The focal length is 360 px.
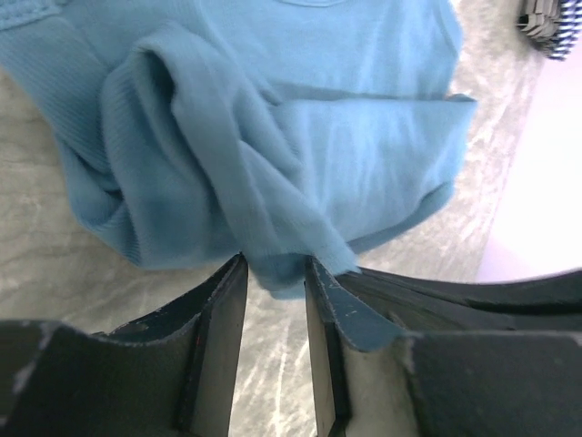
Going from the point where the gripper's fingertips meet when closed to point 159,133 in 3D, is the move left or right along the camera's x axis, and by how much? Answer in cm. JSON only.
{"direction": "left", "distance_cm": 3.9}

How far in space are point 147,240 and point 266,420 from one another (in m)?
0.20

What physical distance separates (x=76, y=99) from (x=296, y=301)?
18.8 centimetres

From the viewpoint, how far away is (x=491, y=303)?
0.487ft

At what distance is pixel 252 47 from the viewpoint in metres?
0.17

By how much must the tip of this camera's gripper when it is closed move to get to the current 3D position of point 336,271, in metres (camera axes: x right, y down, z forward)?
(0.026, 0.004, 0.002)

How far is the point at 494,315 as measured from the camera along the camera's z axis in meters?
0.14

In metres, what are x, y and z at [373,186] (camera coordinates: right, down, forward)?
(0.054, -0.023, 0.232)

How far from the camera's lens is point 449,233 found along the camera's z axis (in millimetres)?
464

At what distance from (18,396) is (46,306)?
0.408ft

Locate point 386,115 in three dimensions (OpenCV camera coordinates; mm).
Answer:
(63, -69, 233)

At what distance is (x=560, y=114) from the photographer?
0.57 meters

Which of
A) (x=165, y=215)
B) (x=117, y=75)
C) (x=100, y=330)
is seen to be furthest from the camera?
(x=100, y=330)

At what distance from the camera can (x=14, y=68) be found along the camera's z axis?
0.10 meters

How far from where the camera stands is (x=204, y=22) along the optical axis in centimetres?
14.7

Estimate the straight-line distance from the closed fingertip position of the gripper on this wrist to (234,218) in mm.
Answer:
28

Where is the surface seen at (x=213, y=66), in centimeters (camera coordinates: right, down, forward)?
(-2.7, -5.5, 12.6)

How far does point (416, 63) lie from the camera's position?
0.27 m

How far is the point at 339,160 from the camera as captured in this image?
0.656 ft

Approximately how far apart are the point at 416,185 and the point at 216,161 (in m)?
0.19

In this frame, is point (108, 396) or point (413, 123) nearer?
point (108, 396)

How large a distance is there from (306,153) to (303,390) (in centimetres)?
21.6

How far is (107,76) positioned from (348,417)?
117 millimetres

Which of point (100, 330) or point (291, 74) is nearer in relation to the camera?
point (100, 330)

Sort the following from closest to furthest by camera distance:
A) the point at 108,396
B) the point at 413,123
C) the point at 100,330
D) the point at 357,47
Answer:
the point at 108,396, the point at 100,330, the point at 357,47, the point at 413,123

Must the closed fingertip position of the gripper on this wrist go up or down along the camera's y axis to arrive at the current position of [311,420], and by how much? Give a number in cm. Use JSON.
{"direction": "down", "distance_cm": 16.8}
